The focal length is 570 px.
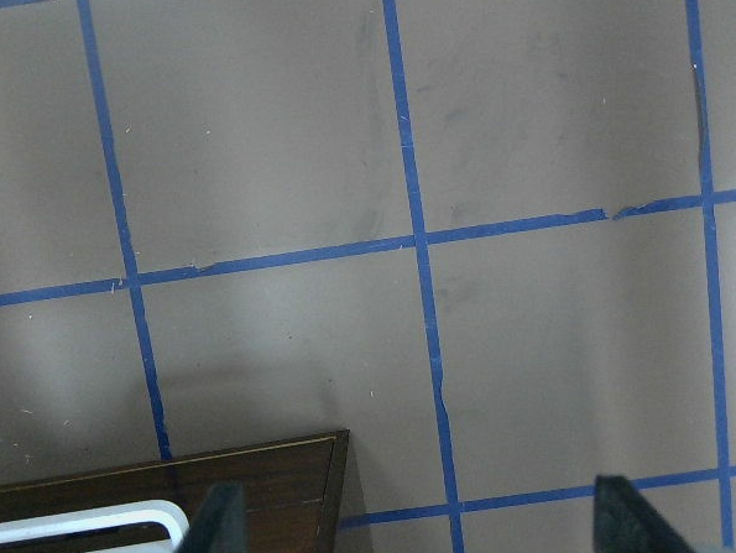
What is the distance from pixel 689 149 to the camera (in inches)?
18.33

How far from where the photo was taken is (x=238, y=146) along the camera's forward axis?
472 millimetres

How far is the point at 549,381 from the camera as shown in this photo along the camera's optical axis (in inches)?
19.31

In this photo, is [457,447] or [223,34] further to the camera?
[457,447]

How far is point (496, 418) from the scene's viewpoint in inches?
19.49

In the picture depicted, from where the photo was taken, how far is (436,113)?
18.34 inches

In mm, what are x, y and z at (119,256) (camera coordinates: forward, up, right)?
(484, 17, -209)

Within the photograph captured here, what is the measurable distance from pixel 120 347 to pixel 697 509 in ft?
1.716

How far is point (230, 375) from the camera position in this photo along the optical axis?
0.495 m

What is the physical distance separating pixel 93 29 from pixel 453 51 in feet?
0.948

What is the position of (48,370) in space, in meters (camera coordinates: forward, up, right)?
(0.497, -0.081, -0.276)

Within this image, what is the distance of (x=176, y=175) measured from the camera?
47.6 cm

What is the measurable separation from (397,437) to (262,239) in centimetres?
20.6

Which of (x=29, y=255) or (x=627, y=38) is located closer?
(x=627, y=38)

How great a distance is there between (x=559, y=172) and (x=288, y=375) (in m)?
0.283

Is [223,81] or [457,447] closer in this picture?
[223,81]

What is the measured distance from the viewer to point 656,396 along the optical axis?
1.608 feet

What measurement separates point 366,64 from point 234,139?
12.3 cm

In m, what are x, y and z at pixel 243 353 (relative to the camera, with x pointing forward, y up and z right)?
(0.492, -0.066, -0.107)

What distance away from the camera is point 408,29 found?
1.505 ft

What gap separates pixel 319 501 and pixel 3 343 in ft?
1.041
